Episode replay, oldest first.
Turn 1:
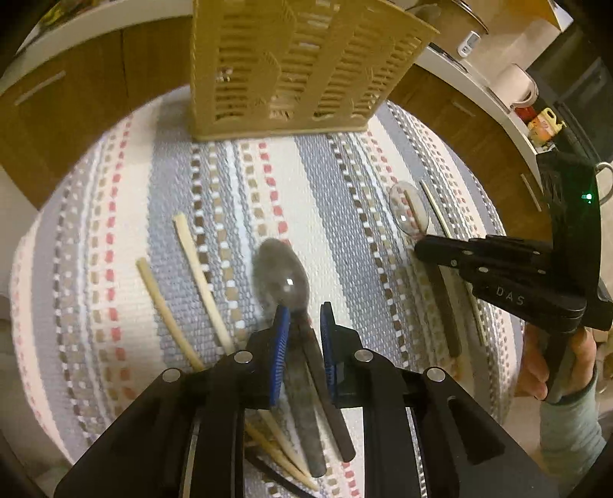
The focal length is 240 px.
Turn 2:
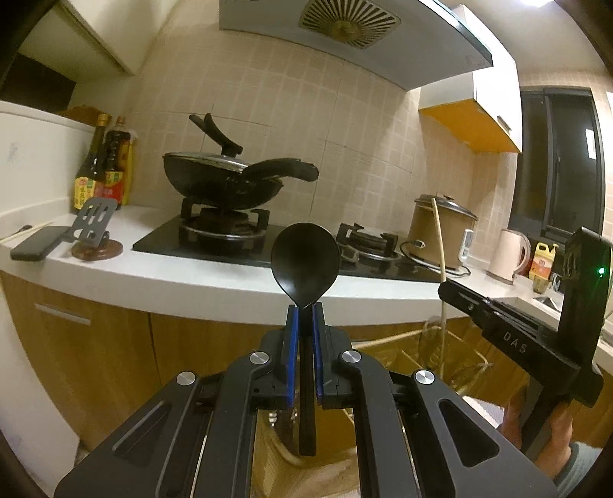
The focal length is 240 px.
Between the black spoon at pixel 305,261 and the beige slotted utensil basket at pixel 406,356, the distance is 13.8 cm.
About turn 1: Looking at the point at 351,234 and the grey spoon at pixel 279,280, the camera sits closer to the grey spoon at pixel 279,280.
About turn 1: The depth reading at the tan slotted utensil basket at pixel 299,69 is 11.5 cm.
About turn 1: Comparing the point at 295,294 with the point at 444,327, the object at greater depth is the point at 444,327.
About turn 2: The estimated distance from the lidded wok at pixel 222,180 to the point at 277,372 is 41.2 cm.
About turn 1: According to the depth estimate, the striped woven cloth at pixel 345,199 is 16.8 cm from the camera.
